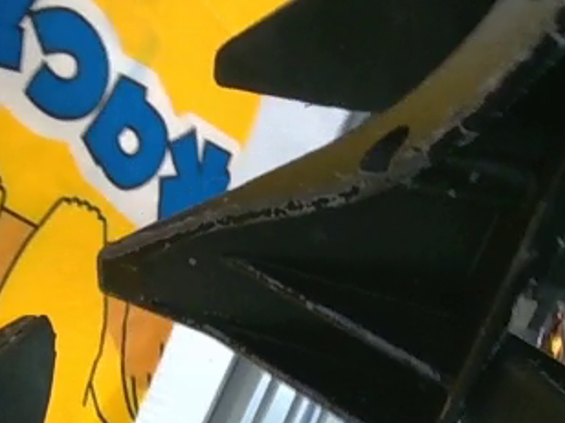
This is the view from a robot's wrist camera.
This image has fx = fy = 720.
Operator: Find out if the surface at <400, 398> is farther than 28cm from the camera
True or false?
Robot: false
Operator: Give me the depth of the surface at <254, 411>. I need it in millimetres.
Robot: 414mm
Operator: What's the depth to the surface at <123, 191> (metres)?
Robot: 0.318m
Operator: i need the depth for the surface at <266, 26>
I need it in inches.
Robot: 8.2in
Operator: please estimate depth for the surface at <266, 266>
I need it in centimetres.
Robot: 13.0cm
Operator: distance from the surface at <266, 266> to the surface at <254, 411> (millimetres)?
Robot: 304mm
